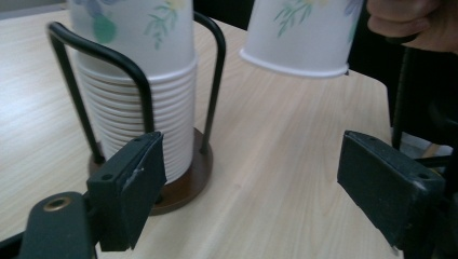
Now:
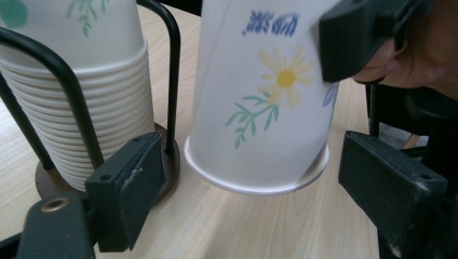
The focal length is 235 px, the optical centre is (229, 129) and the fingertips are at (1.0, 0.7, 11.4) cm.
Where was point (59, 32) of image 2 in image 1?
[137, 46]
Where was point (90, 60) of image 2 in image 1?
[156, 70]
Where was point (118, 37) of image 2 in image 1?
[179, 49]
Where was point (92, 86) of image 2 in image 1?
[156, 91]
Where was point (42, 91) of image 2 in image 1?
[114, 95]
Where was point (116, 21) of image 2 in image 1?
[180, 36]
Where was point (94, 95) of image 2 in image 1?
[156, 99]
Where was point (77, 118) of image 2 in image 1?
[145, 119]
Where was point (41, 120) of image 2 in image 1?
[107, 120]
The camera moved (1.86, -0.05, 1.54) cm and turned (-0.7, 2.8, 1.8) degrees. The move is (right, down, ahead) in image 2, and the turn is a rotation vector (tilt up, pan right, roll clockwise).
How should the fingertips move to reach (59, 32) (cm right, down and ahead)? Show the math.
Same point in image 1: (137, 46)
Lens distortion: small
Without the rotation = (137, 46) rotated by (0.7, -2.8, -1.8) degrees = (120, 44)
Parallax in x = 120 − 59 = 61 px
Pixels from centre = 120 − 229 = -109 px
Depth = (focal length × move right − pixels from centre × move ahead) ÷ parallax = (235 × 1.86 − (-109) × 1.54) ÷ 61 = (437.1 − (-167.86)) ÷ 61 = 604.96 ÷ 61 = 9.9 cm
Right of the camera = (x − centre x) × depth ÷ focal length = (59 − 229) × 9.9 ÷ 235 = -7.2 cm
Down from the camera = (y − centre y) × depth ÷ focal length = (32 − 129) × 9.9 ÷ 235 = -4.1 cm
Offset = (right, down, depth) − fingertips = (-7.2, -4.1, 9.9) − (1.0, 0.7, 11.4) = (-8.2, -4.8, -1.5) cm
Would closing now pinch that exact spot? no
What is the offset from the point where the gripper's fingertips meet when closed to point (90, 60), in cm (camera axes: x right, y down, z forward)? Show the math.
Same point in image 1: (156, 70)
Lens distortion: small
Without the rotation = (156, 70) rotated by (0.7, -2.8, -1.8) degrees = (141, 68)
Parallax in x = 141 − 90 = 51 px
Pixels from centre = 141 − 229 = -88 px
Depth = (focal length × move right − pixels from centre × move ahead) ÷ parallax = (235 × 1.86 − (-88) × 1.54) ÷ 51 = (437.1 − (-135.52)) ÷ 51 = 572.62 ÷ 51 = 11.2 cm
Right of the camera = (x − centre x) × depth ÷ focal length = (90 − 229) × 11.2 ÷ 235 = -6.6 cm
Down from the camera = (y − centre y) × depth ÷ focal length = (60 − 129) × 11.2 ÷ 235 = -3.3 cm
Offset = (right, down, depth) − fingertips = (-6.6, -3.3, 11.2) − (1.0, 0.7, 11.4) = (-7.6, -4.0, -0.2) cm
Would closing now pinch that exact spot? no
